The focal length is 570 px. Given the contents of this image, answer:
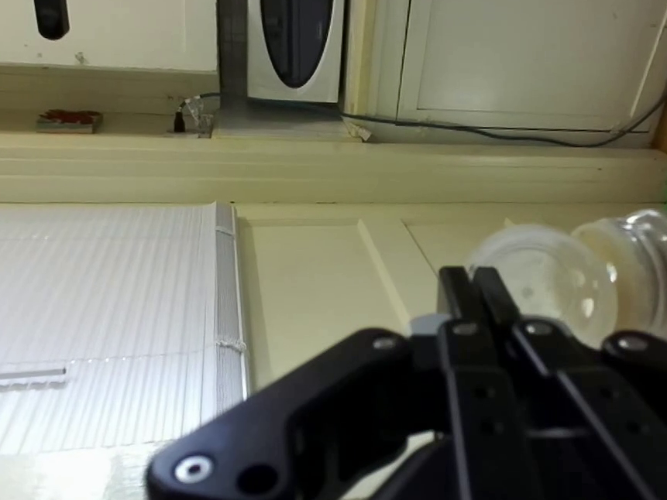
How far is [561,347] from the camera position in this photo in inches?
4.60

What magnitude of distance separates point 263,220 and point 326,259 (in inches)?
9.31

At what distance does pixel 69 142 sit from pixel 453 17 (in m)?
1.008

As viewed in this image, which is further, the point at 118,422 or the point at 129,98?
the point at 129,98

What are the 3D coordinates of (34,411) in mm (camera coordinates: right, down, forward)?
(-365, 198, 720)

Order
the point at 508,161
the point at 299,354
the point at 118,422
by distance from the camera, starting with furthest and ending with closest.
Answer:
the point at 508,161
the point at 299,354
the point at 118,422

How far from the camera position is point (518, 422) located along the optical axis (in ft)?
0.289

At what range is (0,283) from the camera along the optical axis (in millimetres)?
995

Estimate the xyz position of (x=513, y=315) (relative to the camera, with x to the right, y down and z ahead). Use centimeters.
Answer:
(4.2, 1.5, 13.2)

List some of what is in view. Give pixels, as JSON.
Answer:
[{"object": "clear lid", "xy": [553, 282]}]

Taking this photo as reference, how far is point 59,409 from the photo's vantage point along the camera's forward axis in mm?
724

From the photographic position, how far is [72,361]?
0.812 m

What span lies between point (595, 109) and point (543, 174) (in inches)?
12.53

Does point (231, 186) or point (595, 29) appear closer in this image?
point (231, 186)

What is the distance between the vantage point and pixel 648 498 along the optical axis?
2.80 inches

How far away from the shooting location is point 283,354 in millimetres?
905

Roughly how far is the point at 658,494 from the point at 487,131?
165.8cm

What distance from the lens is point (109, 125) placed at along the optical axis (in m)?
1.557
